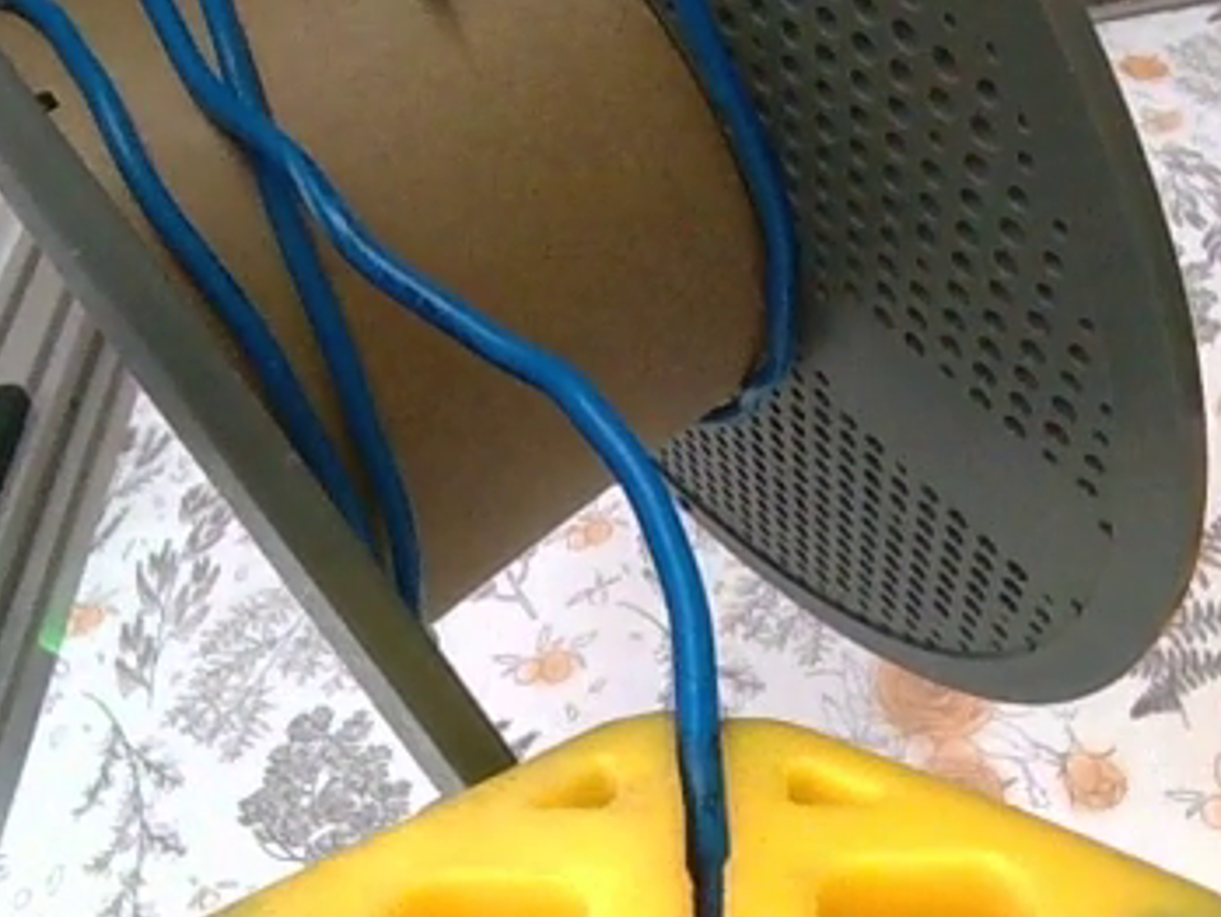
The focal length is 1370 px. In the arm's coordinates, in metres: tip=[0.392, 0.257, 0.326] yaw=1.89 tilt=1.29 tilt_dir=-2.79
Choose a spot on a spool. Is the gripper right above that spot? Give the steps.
Spool: pixel (516, 124)
Spot straight below the gripper: (709, 792)
Offset right in the image: about -0.017 m
Offset up in the image: about 0.064 m
Image right, in the arm's axes = (cos(yaw), sin(yaw)) = (cos(1.89), sin(1.89)) = (-0.314, 0.949)
Image up, in the arm's axes = (-sin(yaw), cos(yaw)) = (-0.949, -0.314)
Move = offset right * image right + offset up * image up = -0.017 * (-0.314, 0.949) + 0.064 * (-0.949, -0.314) = (-0.055, -0.036) m
Goal = tip + move = (0.392, 0.257) + (-0.055, -0.036) = (0.337, 0.221) m
Distance to move = sqrt((-0.055)^2 + (-0.036)^2) = 0.066 m
Lined up (within 0.02 m)? 0.066 >= 0.02, so no
